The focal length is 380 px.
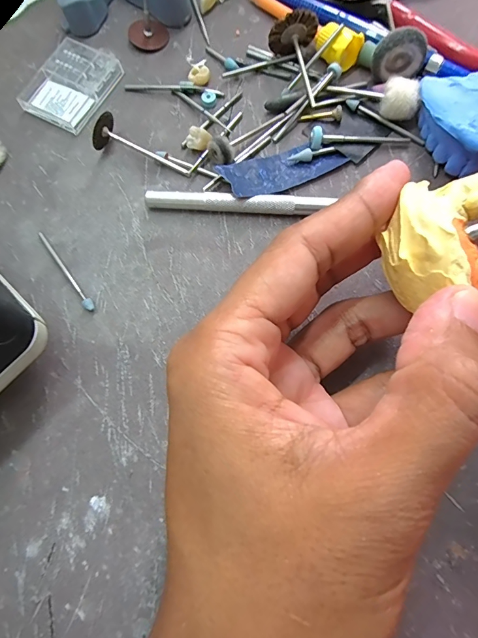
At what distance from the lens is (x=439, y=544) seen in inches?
5.36

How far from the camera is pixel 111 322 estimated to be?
161mm

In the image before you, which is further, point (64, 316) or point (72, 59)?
point (72, 59)

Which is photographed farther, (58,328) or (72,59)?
(72,59)

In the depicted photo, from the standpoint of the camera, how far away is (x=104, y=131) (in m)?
0.176

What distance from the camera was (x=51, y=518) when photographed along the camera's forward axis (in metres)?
0.140

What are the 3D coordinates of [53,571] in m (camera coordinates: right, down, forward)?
(-0.067, 0.091, 0.136)

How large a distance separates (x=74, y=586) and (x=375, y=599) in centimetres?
11.4

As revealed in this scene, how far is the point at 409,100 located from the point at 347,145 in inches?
1.26

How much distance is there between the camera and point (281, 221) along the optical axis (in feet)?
0.563

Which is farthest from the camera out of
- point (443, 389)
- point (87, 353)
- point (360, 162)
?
point (360, 162)

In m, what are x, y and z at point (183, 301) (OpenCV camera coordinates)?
(-0.024, -0.008, 0.163)

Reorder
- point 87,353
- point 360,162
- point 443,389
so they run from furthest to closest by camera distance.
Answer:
1. point 360,162
2. point 87,353
3. point 443,389

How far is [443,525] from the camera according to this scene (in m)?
0.138

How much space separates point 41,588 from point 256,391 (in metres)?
0.116

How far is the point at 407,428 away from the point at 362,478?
14mm

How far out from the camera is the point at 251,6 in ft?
0.675

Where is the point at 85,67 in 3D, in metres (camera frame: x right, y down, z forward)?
(-0.077, -0.127, 0.189)

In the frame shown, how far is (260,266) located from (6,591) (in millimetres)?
146

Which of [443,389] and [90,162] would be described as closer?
[443,389]

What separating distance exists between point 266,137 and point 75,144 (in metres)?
0.094

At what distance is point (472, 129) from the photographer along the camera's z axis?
0.155 metres

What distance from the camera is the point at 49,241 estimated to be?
171 mm
